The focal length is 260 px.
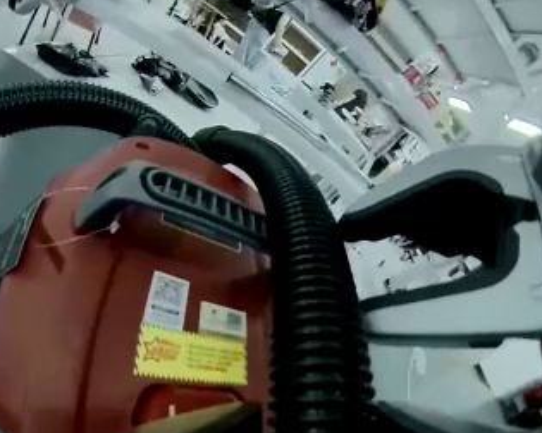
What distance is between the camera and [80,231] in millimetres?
123

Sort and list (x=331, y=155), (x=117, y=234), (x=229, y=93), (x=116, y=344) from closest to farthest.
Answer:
1. (x=116, y=344)
2. (x=117, y=234)
3. (x=229, y=93)
4. (x=331, y=155)

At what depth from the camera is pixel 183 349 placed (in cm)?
11.8

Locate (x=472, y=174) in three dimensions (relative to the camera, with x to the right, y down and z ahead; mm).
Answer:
(102, -27, 113)

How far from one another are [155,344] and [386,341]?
108mm

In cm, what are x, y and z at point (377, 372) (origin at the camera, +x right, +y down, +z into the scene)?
(44.0, 64.2, 89.2)

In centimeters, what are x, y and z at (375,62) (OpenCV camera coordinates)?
(30.7, -49.7, 74.8)

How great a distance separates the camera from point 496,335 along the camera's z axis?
0.066m

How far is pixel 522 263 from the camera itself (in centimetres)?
7.3

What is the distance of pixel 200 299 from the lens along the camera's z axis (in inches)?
5.59

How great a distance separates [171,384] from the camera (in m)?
0.103

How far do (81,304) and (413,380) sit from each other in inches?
56.36

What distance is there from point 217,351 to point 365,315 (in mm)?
81

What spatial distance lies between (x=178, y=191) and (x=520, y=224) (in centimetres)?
16.2

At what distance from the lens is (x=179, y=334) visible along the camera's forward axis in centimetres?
12.2

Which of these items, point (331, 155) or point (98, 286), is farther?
point (331, 155)

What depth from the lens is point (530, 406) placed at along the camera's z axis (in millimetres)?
1484

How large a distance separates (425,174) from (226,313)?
139 millimetres

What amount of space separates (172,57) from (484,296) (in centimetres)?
97.5

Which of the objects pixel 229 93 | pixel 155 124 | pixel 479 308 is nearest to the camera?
pixel 479 308

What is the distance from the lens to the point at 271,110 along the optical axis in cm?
89.2

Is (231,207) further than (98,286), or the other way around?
(231,207)

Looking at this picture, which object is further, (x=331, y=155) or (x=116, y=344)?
(x=331, y=155)
